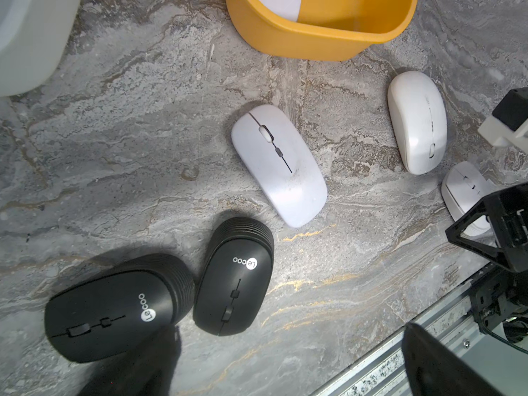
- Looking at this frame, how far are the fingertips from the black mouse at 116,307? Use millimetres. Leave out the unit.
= 143
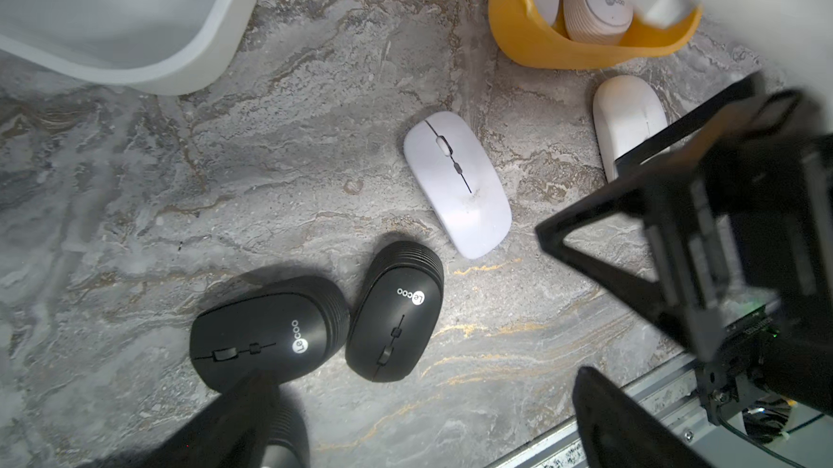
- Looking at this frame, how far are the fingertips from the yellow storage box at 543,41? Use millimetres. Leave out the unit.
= 216
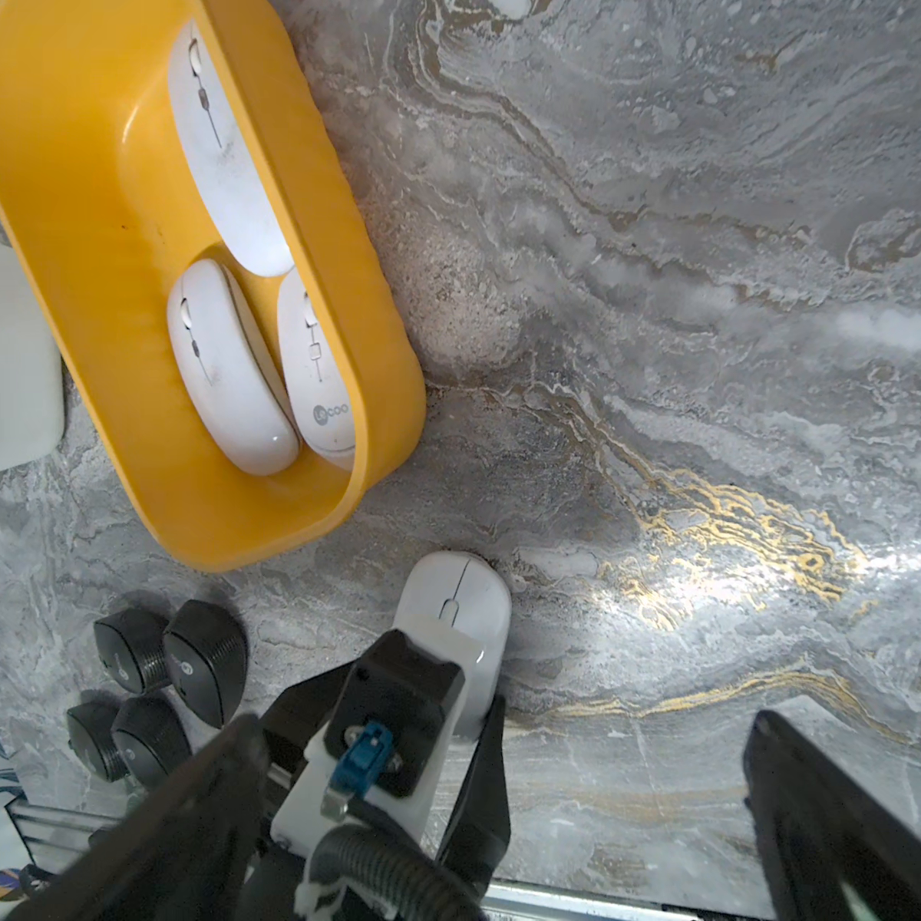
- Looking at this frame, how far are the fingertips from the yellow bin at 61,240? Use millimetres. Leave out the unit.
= 330
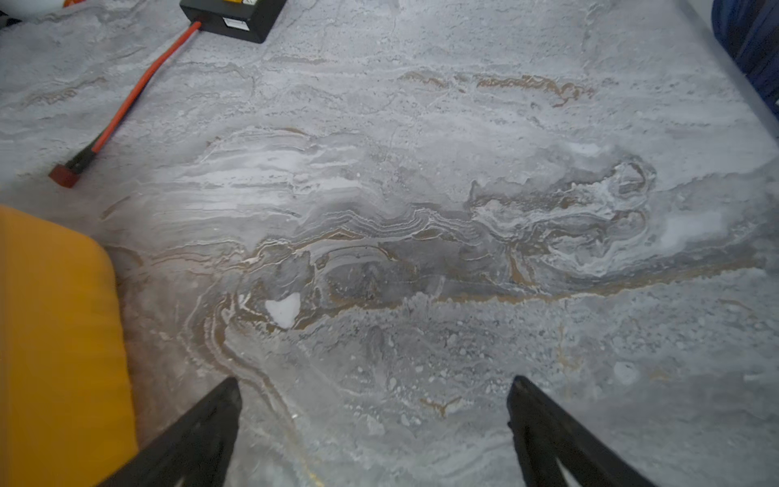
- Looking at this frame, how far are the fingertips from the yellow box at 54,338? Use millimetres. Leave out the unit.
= 155
